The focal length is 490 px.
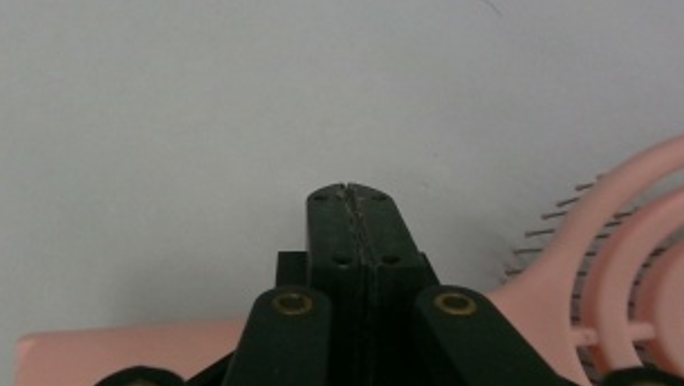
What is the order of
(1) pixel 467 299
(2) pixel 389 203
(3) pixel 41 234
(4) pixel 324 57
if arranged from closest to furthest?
(1) pixel 467 299 < (2) pixel 389 203 < (3) pixel 41 234 < (4) pixel 324 57

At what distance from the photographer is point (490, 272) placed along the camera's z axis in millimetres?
125

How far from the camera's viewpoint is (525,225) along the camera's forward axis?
129 mm

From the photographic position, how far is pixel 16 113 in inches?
5.34

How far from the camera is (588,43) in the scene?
5.85 inches

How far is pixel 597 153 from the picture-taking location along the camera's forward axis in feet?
0.449

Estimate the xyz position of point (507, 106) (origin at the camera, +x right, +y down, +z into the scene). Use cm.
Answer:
(4.6, -2.4, 14.1)

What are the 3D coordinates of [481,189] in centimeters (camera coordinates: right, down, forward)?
(3.6, -0.1, 13.2)

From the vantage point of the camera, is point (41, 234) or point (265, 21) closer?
point (41, 234)

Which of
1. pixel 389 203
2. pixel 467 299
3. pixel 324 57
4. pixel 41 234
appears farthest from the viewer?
pixel 324 57

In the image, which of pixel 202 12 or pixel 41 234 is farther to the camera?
pixel 202 12

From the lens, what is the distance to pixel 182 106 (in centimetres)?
13.8

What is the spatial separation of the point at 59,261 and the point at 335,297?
86 millimetres

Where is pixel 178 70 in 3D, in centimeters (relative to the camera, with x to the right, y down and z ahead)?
(-4.9, -3.6, 14.2)

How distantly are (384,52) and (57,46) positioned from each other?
10.0 cm

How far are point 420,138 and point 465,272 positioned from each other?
0.126 feet

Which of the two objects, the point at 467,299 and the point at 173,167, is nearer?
the point at 467,299

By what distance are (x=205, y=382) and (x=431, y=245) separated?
0.256 ft

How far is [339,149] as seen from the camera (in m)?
0.135

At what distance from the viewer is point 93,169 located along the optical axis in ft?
0.430

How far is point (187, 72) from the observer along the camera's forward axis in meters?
0.142

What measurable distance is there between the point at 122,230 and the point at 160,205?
0.012 meters

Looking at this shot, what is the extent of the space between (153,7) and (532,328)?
138 mm
